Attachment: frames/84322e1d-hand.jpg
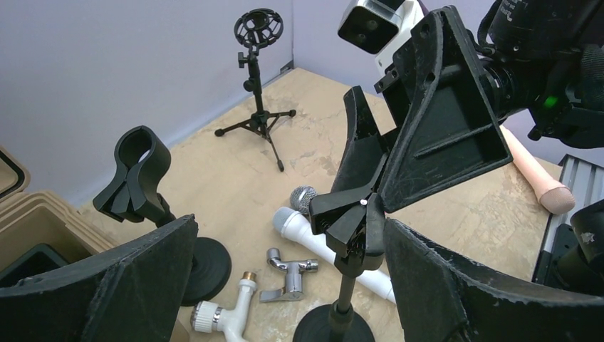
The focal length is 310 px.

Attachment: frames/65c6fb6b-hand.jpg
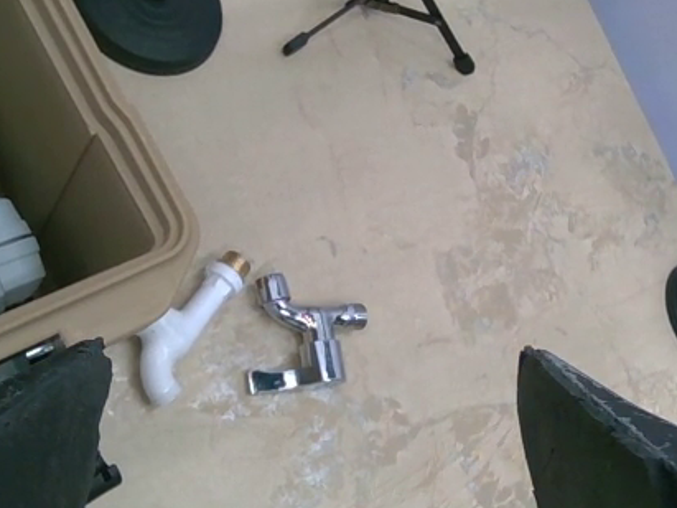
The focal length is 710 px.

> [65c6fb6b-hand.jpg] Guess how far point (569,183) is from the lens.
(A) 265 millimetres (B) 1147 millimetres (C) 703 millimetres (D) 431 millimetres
(C)
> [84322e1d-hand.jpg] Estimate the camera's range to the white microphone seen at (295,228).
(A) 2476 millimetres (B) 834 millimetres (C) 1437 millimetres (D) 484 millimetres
(D)
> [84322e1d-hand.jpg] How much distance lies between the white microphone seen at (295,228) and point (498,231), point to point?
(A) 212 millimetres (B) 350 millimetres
(B)
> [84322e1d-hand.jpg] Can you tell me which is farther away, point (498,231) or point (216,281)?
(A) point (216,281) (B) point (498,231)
(B)
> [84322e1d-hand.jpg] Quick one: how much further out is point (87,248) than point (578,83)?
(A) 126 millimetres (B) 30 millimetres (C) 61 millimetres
(A)
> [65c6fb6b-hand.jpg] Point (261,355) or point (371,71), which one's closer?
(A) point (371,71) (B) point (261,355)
(B)
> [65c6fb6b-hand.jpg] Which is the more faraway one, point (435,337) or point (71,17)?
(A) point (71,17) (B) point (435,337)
(B)
